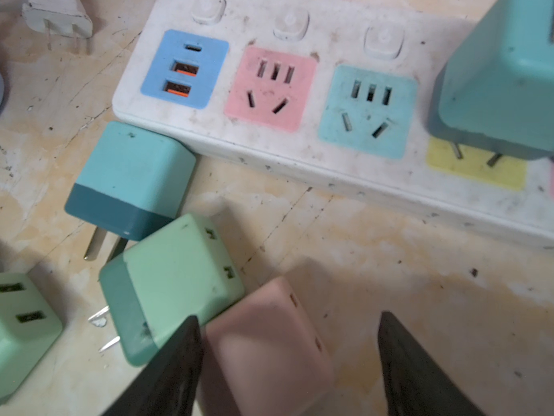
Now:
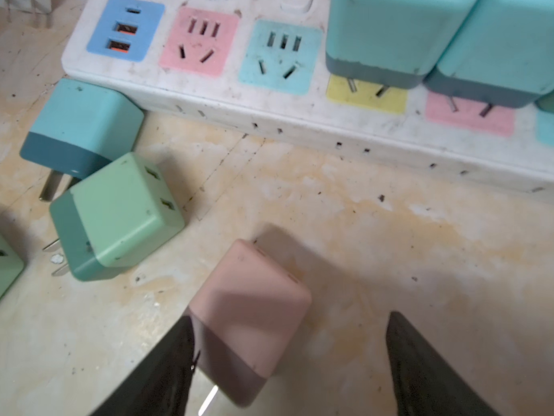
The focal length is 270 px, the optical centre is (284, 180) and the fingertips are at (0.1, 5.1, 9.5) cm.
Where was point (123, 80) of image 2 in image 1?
[184, 129]
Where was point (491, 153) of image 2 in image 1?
out of view
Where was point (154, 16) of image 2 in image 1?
[217, 56]
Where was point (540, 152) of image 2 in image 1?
out of view
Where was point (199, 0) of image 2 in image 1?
[268, 39]
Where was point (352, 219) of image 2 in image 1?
[439, 296]
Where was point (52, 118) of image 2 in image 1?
[102, 169]
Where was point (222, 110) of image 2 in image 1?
[298, 169]
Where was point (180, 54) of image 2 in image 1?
[248, 103]
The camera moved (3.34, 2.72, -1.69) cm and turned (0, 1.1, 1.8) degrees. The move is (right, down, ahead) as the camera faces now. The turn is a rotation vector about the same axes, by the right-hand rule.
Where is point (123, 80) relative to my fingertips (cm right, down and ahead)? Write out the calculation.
In image 1: (184, 129)
Lens distortion: small
With the camera's turn undone = (184, 129) rotated by (0, -1.1, -1.8) degrees = (176, 132)
Disparity in x = 176 - 123 = 53 px
Pixels from centre = 176 - 284 = -108 px
Depth = (focal length * move right - pixels from centre * move ahead) / disparity = (270 * 3.34 - (-108) * (-1.69)) / 53 = (901.8 - 182.52) / 53 = 719.28 / 53 = 13.6 cm
Right of the camera: about -8.1 cm
Down from the camera: about -4.7 cm
Offset = (right, down, depth) - fingertips = (-8.1, -4.7, 13.6) - (0.1, 5.1, 9.5) = (-8.2, -9.8, 4.1) cm
Between the fingers? no
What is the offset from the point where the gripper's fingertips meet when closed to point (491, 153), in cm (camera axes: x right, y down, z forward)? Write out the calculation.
In image 1: out of view, so can't triangulate
Depth: about 11.0 cm
Right of the camera = (x - centre x) * depth / focal length = (491 - 284) * 11.0 / 270 = 8.4 cm
Down from the camera = (y - centre y) * depth / focal length = (153 - 180) * 11.0 / 270 = -1.1 cm
Offset = (right, down, depth) - fingertips = (8.4, -1.1, 11.0) - (0.1, 5.1, 9.5) = (8.3, -6.2, 1.5) cm
Between the fingers? no
